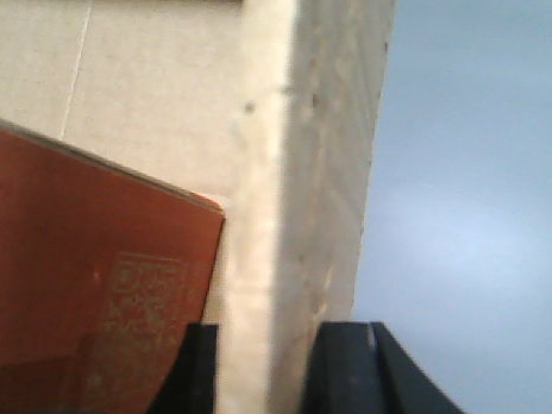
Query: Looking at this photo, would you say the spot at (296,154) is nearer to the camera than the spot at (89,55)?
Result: Yes.
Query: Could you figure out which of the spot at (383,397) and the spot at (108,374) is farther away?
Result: The spot at (108,374) is the more distant one.
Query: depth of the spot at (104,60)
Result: Approximately 29.5 cm.
